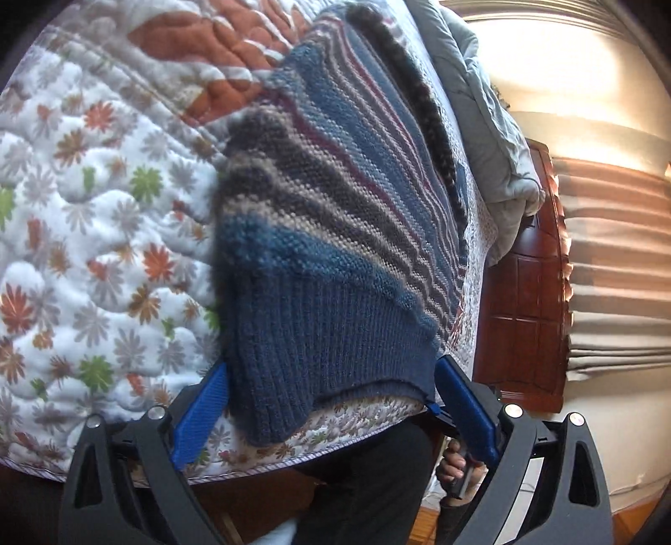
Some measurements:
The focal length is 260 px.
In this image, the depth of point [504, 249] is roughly 107.3 centimetres.
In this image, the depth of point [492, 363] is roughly 104.1 centimetres.
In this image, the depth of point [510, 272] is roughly 111.8 centimetres.
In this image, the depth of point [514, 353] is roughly 100.7 centimetres.
